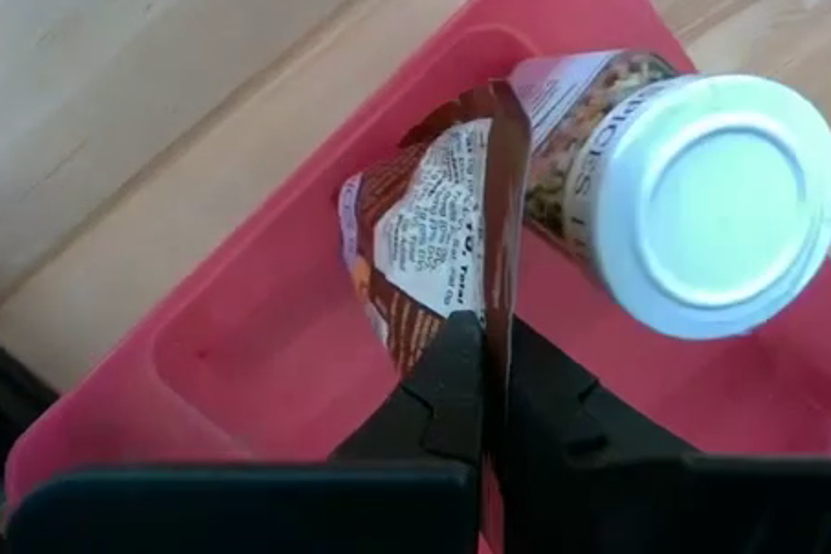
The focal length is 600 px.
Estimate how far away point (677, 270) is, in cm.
9.5
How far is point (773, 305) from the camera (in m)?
0.10
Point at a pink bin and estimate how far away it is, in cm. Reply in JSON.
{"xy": [250, 373], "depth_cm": 20.8}
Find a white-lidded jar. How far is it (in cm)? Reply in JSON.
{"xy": [701, 204], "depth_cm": 9.3}
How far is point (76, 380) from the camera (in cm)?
20.2
